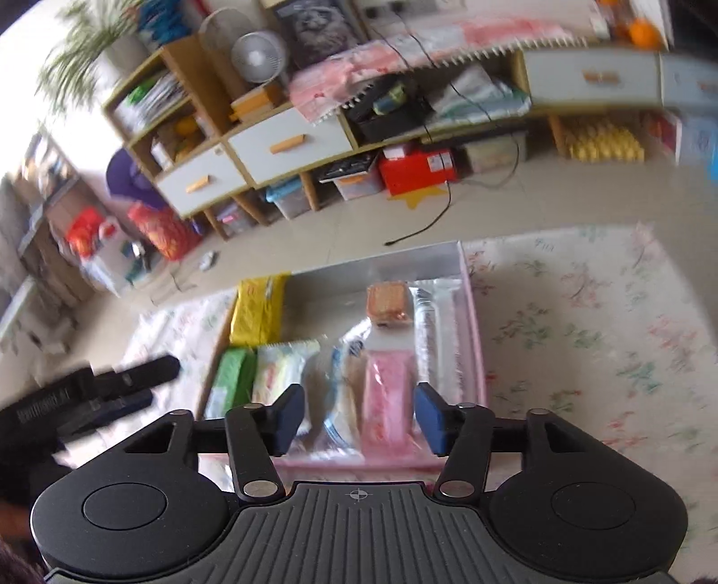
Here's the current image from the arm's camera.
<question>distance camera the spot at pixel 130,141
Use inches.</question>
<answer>35.3 inches.</answer>
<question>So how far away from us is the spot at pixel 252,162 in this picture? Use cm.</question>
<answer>It's about 96.5 centimetres away.</answer>
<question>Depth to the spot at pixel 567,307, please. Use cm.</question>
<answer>Roughly 25.5 centimetres from the viewpoint.</answer>
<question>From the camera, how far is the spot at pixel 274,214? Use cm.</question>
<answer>I'd say 121.5 centimetres.</answer>
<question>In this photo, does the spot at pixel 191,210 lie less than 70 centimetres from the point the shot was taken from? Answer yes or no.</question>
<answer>No</answer>
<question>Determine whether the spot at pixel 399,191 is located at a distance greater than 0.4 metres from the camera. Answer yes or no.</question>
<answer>Yes</answer>
